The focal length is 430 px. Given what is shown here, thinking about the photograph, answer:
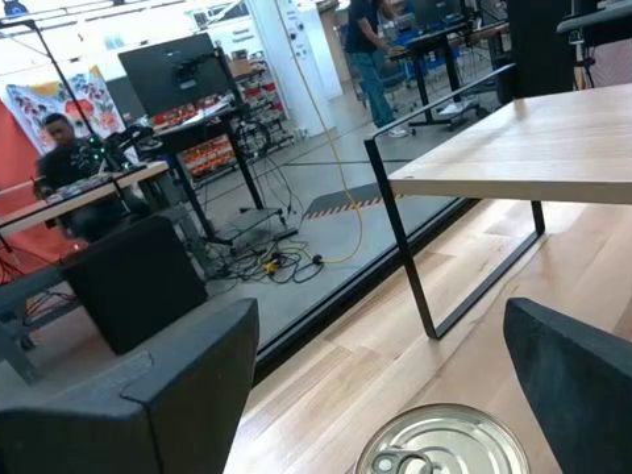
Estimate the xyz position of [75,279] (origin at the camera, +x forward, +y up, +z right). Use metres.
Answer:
(2.139, -0.209, -1.163)

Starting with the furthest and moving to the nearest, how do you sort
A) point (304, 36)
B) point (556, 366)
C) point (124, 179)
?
1. point (304, 36)
2. point (124, 179)
3. point (556, 366)

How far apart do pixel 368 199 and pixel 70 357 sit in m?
2.221

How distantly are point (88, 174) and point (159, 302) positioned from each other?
3.180 ft

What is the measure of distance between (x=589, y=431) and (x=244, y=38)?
5.094m

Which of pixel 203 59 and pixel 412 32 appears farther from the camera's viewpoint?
pixel 412 32

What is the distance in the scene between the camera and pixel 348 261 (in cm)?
246.1

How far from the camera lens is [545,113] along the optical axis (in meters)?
0.318

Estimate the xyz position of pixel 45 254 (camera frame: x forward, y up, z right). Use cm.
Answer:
(315.4, -12.8, -192.4)

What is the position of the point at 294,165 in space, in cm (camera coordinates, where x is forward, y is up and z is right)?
(515.1, 85.7, -25.0)

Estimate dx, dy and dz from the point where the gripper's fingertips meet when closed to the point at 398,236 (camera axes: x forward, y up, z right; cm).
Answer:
(22.1, 2.1, 4.7)

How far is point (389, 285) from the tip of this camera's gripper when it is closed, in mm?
363

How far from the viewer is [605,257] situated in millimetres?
370

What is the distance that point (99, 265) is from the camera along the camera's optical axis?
219.2cm

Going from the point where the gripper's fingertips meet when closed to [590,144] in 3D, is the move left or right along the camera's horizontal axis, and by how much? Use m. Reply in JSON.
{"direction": "right", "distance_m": 0.140}

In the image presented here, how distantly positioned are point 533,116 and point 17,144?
4445 millimetres

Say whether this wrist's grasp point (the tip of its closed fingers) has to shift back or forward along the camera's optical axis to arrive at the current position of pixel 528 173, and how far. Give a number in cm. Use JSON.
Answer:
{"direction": "forward", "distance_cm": 11.9}

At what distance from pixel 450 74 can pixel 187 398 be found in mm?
5066

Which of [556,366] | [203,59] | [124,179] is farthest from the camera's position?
[203,59]

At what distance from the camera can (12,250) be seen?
2.951m

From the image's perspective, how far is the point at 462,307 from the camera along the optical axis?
1.240ft

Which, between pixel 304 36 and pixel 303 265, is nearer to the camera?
pixel 303 265

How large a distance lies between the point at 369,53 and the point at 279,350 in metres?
4.085

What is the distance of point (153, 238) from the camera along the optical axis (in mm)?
2334

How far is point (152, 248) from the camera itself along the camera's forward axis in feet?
7.670

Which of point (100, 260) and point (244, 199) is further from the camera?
point (244, 199)

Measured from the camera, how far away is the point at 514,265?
413 mm
